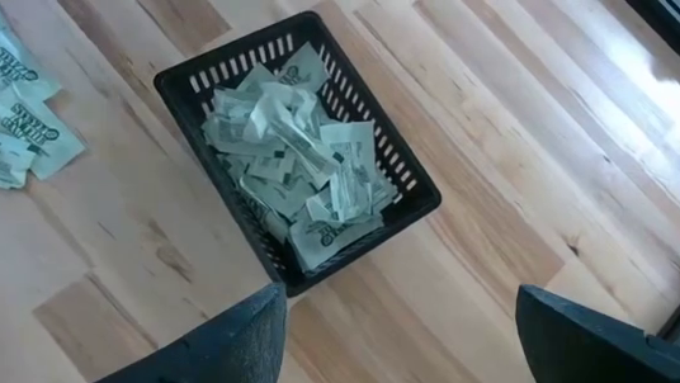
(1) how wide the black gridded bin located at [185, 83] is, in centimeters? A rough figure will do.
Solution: Somewhere near 11 centimeters.
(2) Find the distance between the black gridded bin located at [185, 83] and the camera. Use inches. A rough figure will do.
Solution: It's about 10 inches away.
